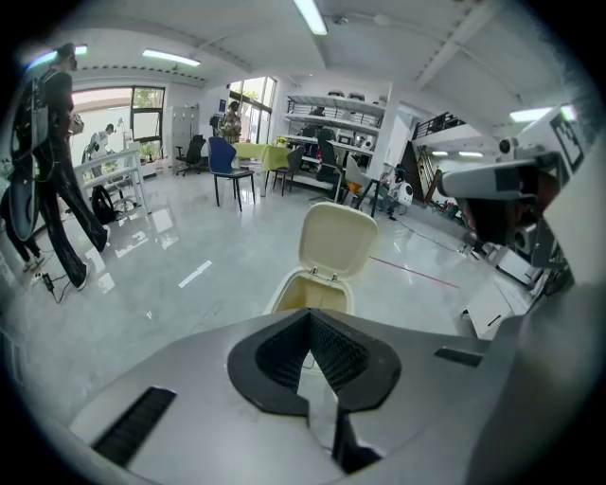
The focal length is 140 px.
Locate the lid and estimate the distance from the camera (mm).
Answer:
(337, 239), 359 mm

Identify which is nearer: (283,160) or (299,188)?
(283,160)

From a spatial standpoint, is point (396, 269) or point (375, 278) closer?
point (375, 278)

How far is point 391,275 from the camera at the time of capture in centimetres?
113.0

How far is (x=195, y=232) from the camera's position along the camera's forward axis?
1.121 m

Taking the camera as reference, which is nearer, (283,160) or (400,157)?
(283,160)

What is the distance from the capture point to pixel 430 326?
0.730m

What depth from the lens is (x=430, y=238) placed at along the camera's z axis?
210.1 cm

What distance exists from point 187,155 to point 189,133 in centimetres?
78.2

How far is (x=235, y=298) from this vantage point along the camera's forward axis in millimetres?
720

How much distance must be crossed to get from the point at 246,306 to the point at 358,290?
2.369 feet

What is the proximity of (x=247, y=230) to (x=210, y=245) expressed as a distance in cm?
36.8

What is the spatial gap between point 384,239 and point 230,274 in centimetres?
172.0

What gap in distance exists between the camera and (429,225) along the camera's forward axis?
9.097ft

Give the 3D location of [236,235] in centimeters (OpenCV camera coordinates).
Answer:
(-62.3, -5.4, 120.1)

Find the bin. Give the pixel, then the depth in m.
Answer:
(305, 295), 0.534 m

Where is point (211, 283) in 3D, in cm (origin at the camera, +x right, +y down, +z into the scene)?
(-57.2, 25.5, 75.8)

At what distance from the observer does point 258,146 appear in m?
1.717

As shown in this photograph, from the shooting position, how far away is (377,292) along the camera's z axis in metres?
0.948
